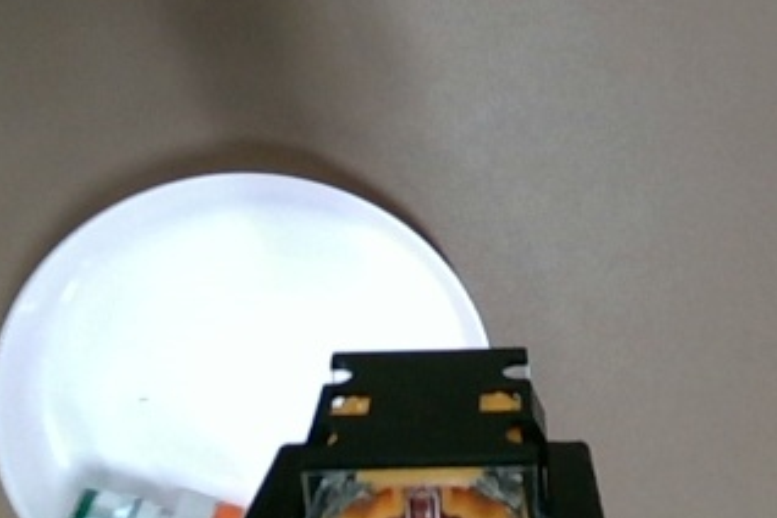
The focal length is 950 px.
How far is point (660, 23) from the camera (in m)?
0.364
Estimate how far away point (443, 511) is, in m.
0.137
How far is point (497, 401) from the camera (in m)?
0.152
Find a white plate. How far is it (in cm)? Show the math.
Pixel: (164, 350)
Opposite edges: (1, 478), (386, 215)
Size in pixels = √((386 − 1)² + (478 − 215)²) = 466 px
Physical size ≈ 17.1 cm
Distance from the camera = focal length × physical size ÷ size in pixels = 950 × 17.1 ÷ 466 = 34.9 cm
